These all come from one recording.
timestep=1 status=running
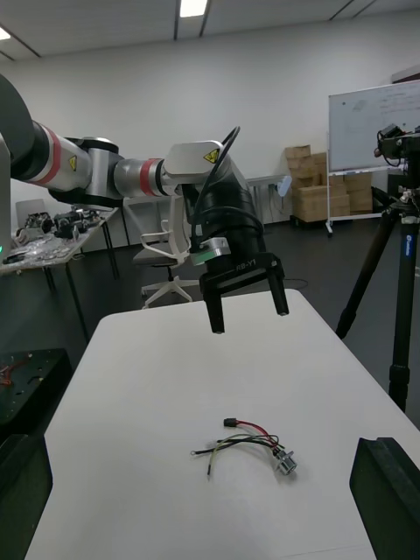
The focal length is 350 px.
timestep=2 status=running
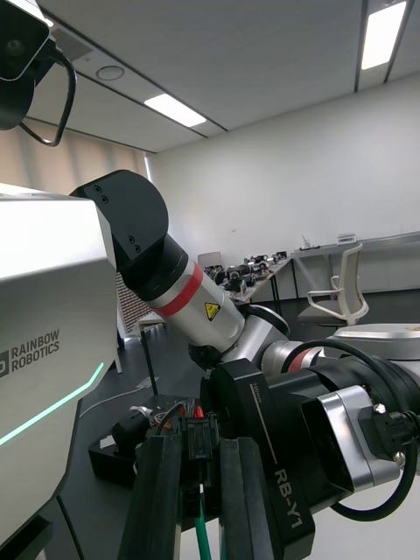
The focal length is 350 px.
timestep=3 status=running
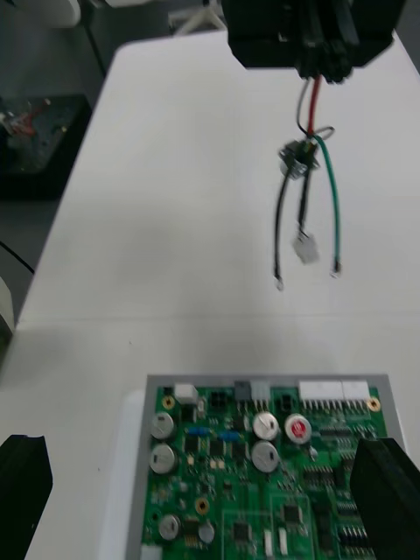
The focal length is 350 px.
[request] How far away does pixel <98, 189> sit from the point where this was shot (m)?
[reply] ~0.66 metres
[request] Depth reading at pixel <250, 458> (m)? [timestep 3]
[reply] ~0.25 metres
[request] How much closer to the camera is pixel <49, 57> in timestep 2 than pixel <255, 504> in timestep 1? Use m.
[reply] 0.30 metres
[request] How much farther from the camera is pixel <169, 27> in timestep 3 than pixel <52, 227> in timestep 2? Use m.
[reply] 2.38 metres
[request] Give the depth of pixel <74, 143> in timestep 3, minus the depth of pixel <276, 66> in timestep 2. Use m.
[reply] -1.59 metres
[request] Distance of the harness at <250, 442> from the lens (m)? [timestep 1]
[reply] ~0.63 metres
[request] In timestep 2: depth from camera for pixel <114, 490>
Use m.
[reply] ~1.82 metres
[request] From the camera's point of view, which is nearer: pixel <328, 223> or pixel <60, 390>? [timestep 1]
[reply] pixel <60, 390>
